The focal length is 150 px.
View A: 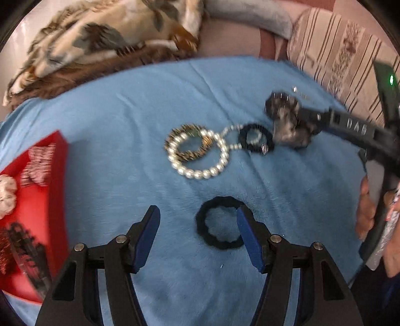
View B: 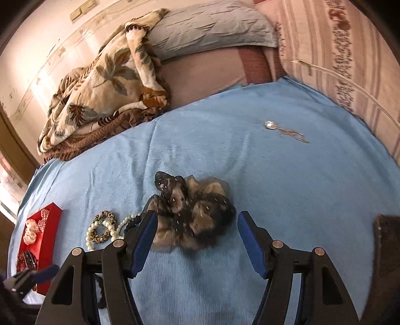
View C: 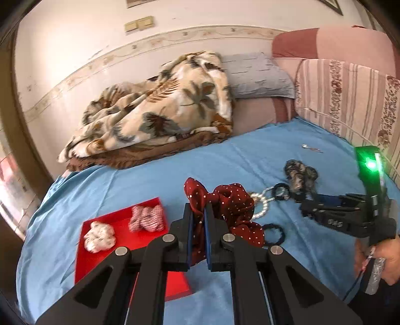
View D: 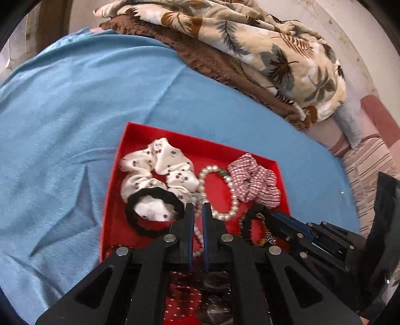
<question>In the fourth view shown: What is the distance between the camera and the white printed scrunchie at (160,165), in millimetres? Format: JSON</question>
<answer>{"result_mm": 150}</answer>
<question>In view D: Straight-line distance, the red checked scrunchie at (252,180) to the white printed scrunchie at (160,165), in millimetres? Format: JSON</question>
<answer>{"result_mm": 125}</answer>
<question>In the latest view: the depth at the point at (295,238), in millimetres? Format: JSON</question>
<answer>{"result_mm": 114}</answer>
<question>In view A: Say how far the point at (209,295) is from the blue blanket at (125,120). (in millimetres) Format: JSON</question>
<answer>{"result_mm": 251}</answer>
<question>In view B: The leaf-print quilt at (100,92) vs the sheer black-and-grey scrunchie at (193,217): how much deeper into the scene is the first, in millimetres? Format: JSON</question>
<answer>{"result_mm": 207}</answer>
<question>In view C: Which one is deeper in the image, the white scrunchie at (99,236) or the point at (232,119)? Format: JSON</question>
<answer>{"result": "point at (232,119)"}</answer>
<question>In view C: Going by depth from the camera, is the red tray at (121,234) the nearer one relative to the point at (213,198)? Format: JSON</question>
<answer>{"result": false}</answer>
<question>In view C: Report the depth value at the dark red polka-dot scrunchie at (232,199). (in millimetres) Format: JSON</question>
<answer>{"result_mm": 131}</answer>
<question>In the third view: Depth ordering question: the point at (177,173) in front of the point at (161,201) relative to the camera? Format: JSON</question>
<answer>{"result": false}</answer>
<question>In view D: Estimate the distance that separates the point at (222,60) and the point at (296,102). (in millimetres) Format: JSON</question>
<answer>{"result_mm": 284}</answer>
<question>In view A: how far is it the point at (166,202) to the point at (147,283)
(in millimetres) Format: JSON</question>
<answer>{"result_mm": 85}</answer>
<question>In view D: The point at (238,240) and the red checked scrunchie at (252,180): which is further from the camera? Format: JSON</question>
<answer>{"result": "red checked scrunchie at (252,180)"}</answer>
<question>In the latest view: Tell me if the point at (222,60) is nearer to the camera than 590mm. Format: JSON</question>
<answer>{"result": true}</answer>
